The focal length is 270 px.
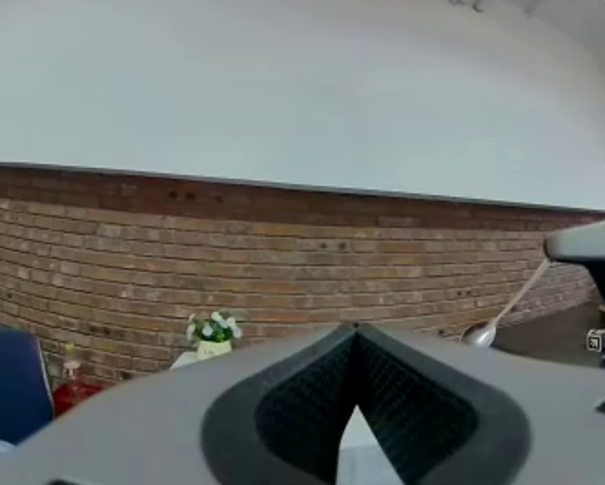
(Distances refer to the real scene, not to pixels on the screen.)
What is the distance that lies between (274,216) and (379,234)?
0.46 meters

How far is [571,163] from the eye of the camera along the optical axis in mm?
1184

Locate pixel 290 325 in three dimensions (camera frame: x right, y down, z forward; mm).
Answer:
(-52, 337, 1131)

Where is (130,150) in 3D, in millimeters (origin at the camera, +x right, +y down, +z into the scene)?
(-664, -322, 947)

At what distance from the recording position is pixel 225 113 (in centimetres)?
98.1

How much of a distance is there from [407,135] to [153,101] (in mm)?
1057

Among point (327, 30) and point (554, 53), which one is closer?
point (327, 30)

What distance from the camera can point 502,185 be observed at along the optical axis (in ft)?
3.64

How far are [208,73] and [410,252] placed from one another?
1.17 metres

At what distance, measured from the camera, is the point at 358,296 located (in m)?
1.16

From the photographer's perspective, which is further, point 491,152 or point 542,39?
point 542,39

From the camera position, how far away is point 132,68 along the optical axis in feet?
3.10

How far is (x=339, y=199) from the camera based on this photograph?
1.17 m

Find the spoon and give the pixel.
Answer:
(481,334)

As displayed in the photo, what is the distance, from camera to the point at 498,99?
1127mm

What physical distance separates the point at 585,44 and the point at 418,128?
2458mm

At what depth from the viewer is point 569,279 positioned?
1320mm
